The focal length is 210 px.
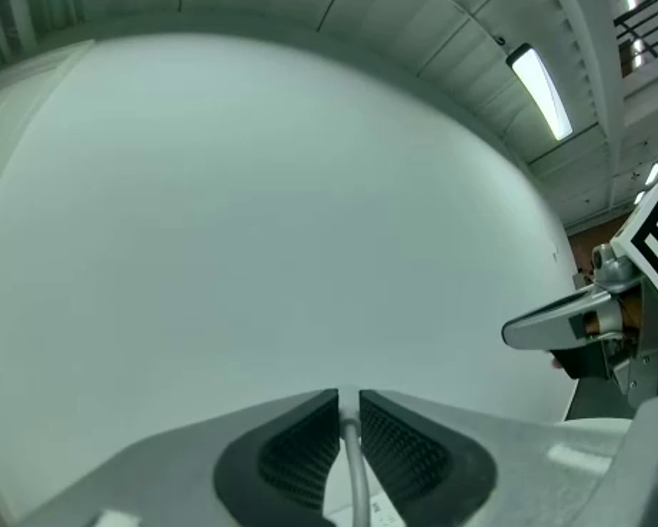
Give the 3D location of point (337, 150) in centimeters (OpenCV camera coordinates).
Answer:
(1.8, -28.0, 50.4)

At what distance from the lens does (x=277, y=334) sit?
0.32 metres

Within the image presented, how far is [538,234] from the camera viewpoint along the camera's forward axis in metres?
1.17

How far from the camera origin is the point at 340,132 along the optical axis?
535 millimetres

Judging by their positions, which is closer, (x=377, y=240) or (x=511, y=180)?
(x=377, y=240)

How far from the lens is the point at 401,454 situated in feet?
0.20

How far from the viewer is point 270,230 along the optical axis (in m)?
0.37

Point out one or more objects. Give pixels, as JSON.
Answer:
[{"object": "thin grey cord", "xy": [358, 504]}]

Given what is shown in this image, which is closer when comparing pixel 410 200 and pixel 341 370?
pixel 341 370

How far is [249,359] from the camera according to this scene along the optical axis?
290mm

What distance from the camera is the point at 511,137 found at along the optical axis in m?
1.60

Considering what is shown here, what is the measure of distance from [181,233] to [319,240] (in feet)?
0.77

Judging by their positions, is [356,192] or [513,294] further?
[513,294]

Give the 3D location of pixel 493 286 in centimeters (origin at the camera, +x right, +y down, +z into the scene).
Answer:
(57.6, 7.2, 63.0)

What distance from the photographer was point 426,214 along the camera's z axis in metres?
0.57

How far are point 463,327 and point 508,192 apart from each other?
45.92 inches

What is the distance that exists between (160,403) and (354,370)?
0.31 m

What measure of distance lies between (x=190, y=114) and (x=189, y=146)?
10.2cm
